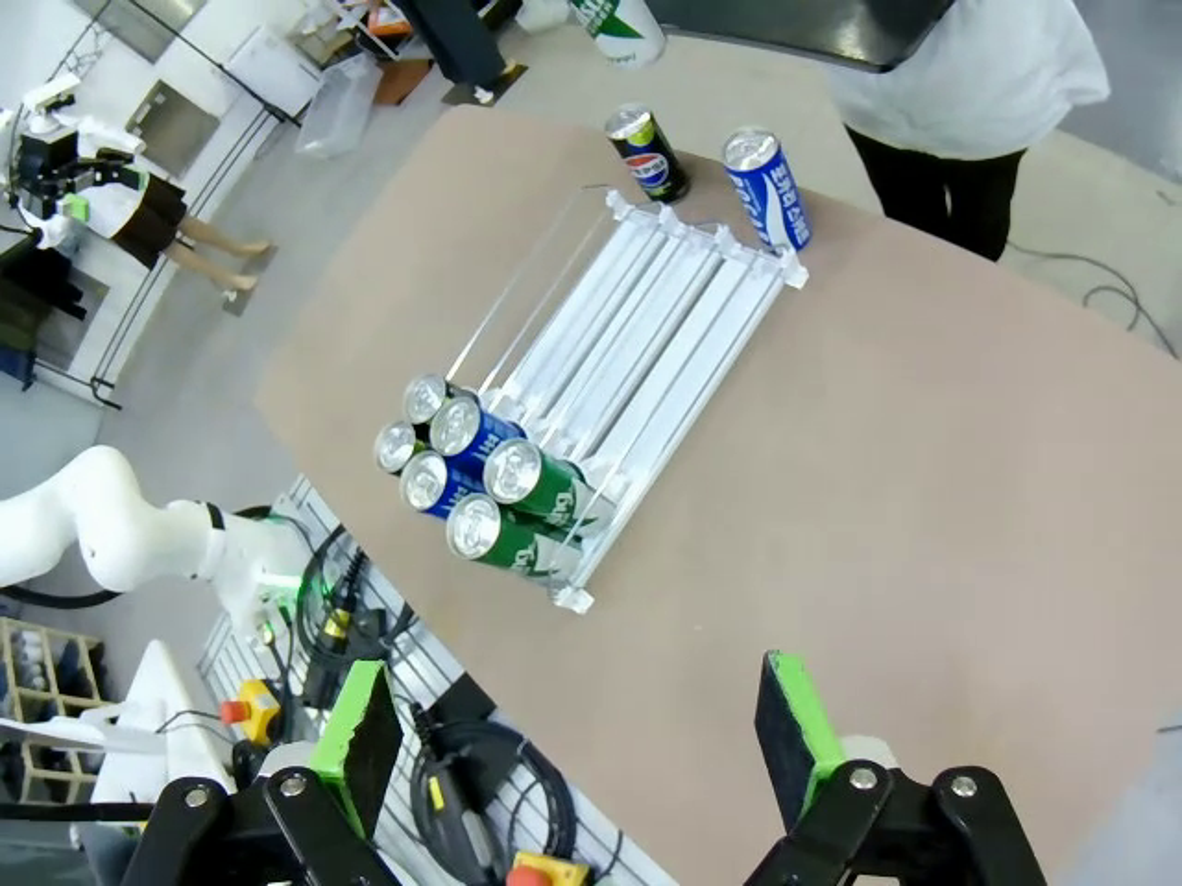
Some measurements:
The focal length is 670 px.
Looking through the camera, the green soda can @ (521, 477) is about fifty centimetres away.
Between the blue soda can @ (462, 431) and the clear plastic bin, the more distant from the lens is the clear plastic bin.
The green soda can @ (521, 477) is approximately five centimetres in width.
